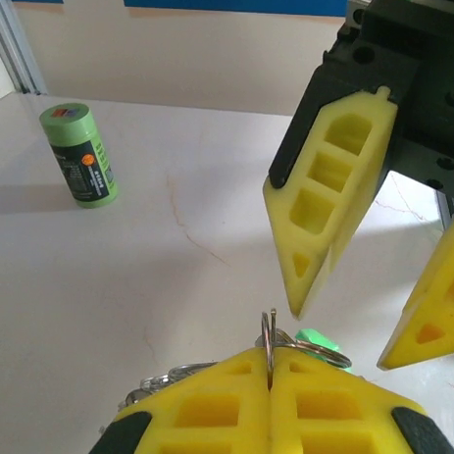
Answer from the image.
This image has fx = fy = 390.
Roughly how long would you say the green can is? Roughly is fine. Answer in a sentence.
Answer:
The estimated length of the green can is 11cm.
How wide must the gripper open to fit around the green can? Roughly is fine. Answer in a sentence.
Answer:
In reality, the green can is 5cm wide.
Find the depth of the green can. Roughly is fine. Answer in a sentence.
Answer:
Looking through the camera, the green can is about 40cm away.
